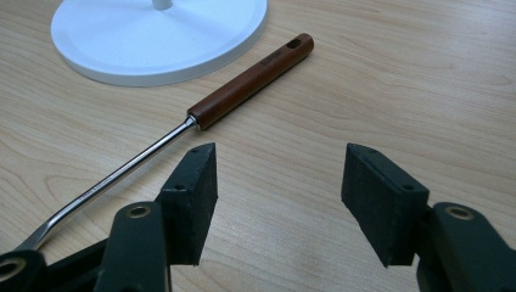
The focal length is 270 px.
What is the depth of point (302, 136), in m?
0.185
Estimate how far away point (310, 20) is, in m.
0.263
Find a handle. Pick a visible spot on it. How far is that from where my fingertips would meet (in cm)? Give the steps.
Where the fingertips would meet: pixel (278, 161), depth ≈ 11.2 cm
Handle: pixel (239, 89), depth ≈ 19.2 cm
Ahead = object depth - fingertip depth = 19.2 - 11.2 = 8.0 cm
Right of the fingertips ≈ -2.2 cm
Down from the fingertips ≈ -4.7 cm
Straight-line distance = sqrt(ahead^2 + right^2 + down^2) = sqrt(8.0^2 + (-2.2)^2 + (-4.7)^2) = 9.5 cm
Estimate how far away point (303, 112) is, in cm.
19.8
